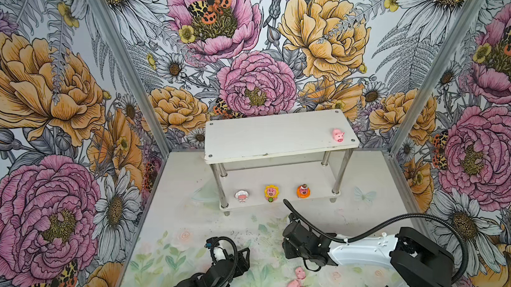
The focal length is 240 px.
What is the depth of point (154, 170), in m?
1.150
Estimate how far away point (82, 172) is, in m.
0.703
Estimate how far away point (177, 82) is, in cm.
97.9
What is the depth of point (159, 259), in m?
0.870
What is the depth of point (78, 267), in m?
0.690
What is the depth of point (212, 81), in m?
0.977
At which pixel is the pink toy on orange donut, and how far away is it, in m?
(303, 191), 0.935 m
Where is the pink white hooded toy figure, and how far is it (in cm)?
(241, 195), 90.9 cm
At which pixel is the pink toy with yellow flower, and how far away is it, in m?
(271, 192), 0.931 m
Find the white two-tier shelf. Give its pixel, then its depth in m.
(303, 157), 1.211 m
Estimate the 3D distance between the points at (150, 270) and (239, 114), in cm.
72.7
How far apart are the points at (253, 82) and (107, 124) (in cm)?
55.6
